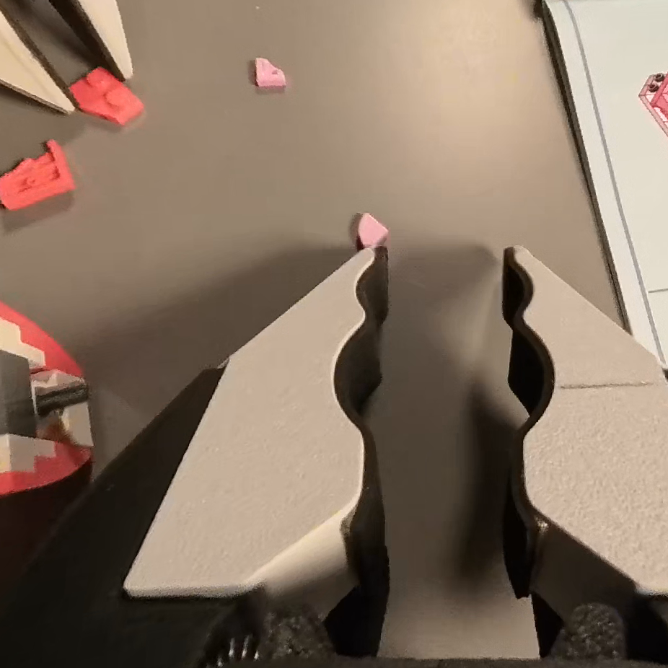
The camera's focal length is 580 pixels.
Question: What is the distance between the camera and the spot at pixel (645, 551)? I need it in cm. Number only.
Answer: 6.2

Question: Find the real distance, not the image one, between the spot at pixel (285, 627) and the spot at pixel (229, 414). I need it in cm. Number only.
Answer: 3.6

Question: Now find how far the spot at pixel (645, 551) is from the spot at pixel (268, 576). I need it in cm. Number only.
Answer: 4.3

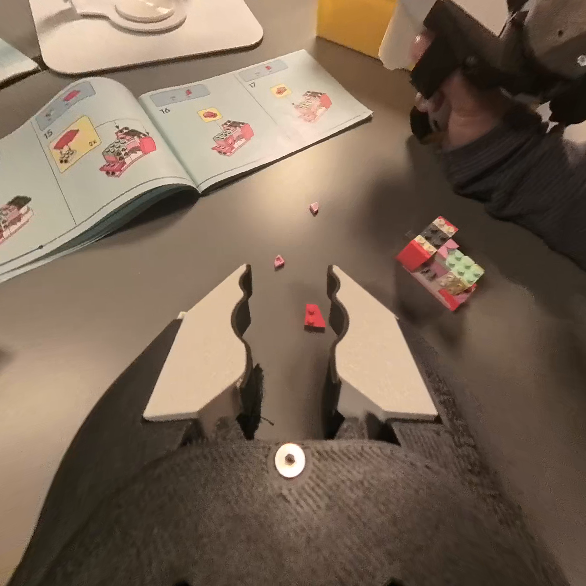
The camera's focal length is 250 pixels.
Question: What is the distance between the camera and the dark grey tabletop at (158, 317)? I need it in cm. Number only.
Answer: 17.1

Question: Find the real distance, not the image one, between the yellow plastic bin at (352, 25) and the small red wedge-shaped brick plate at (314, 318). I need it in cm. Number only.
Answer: 33.5

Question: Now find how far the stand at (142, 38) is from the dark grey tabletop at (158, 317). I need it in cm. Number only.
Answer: 31.0

